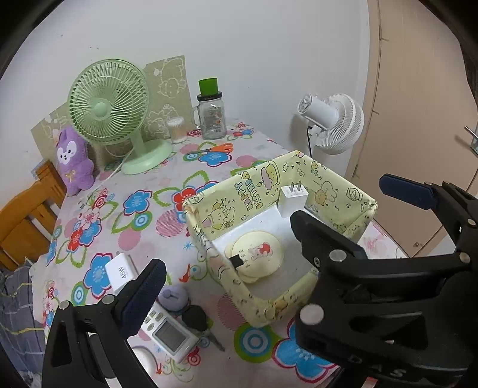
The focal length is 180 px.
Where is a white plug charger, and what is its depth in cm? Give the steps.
Location: (292, 200)
Opposite edges: (276, 207), (306, 189)
Apparent span = √((306 - 276)² + (207 - 189)²) = 35 px
Physical span ≈ 5.6 cm
Distance = focal length × physical span / apparent span = 180 × 5.6 / 35 = 28.8 cm
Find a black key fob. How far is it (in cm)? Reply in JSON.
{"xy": [194, 318], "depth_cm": 19.7}
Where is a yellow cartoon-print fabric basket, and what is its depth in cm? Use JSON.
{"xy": [338, 184], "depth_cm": 22.5}
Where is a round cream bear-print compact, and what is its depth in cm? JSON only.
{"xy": [255, 252], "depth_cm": 24.4}
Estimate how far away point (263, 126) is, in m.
0.73
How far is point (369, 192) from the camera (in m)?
1.09
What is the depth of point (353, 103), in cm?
53.5
